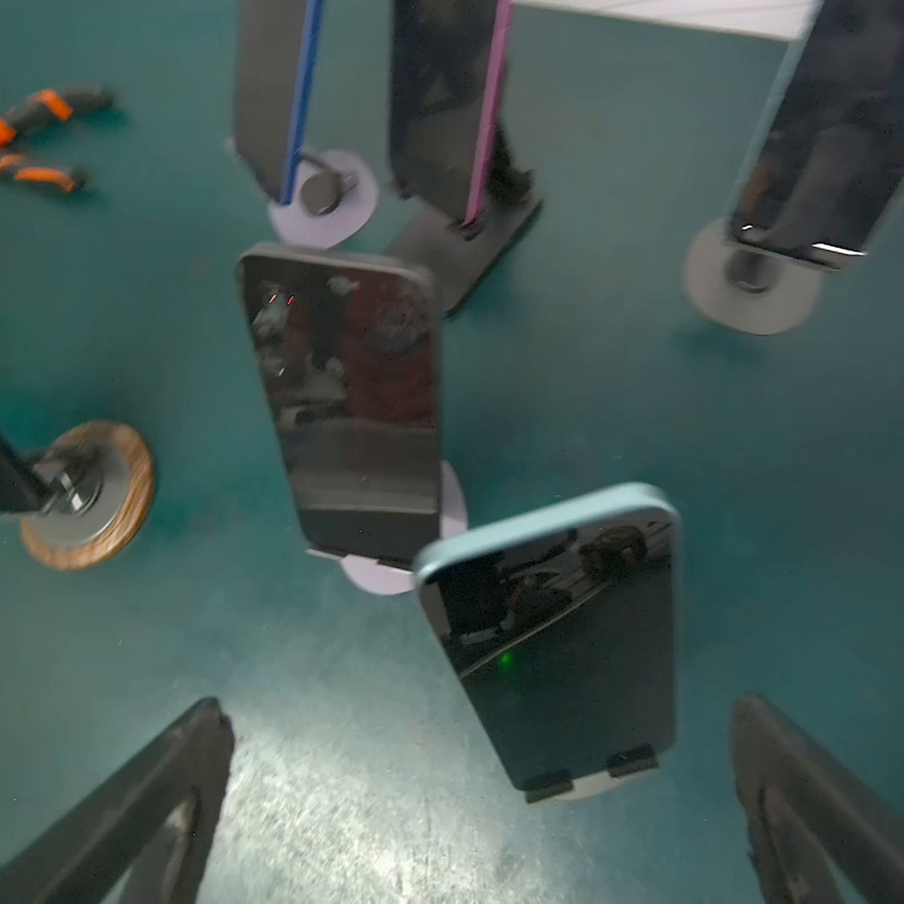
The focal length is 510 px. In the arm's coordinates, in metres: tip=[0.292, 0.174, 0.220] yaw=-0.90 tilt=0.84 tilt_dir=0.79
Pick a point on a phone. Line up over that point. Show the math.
Phone: at (342, 315)
Spot straight below the gripper: (506, 689)
Error right in the picture ≈ -0.049 m
Error up in the picture ≈ 0.115 m
Picture right, in the arm's axes = (cos(yaw), sin(yaw)) = (cos(-0.90), sin(-0.90)) = (0.622, -0.783)
Picture up, in the arm's axes = (-sin(yaw), cos(yaw)) = (0.783, 0.622)
Move = error right · picture right + error up · picture up = -0.049 · (0.622, -0.783) + 0.115 · (0.783, 0.622) = (0.060, 0.110) m
Target = tip + move = (0.292, 0.174) + (0.060, 0.110) = (0.352, 0.284) m
Distance to move = √(0.060² + 0.110²) = 0.125 m
Lined up before moving (within 0.02 m)? 0.125 ≥ 0.02, so no
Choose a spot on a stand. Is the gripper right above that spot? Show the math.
Stand: at (432, 242)
Spot straight below the gripper: (506, 689)
Error right in the picture ≈ -0.052 m
Error up in the picture ≈ 0.270 m
Picture right, in the arm's axes = (cos(yaw), sin(yaw)) = (cos(-0.90), sin(-0.90)) = (0.622, -0.783)
Picture up, in the arm's axes = (-sin(yaw), cos(yaw)) = (0.783, 0.622)
Move = error right · picture right + error up · picture up = -0.052 · (0.622, -0.783) + 0.270 · (0.783, 0.622) = (0.179, 0.209) m
Target = tip + move = (0.292, 0.174) + (0.179, 0.209) = (0.471, 0.383) m
Distance to move = √(0.179² + 0.209²) = 0.275 m
Lined up (within 0.02 m)? 0.275 ≥ 0.02, so no
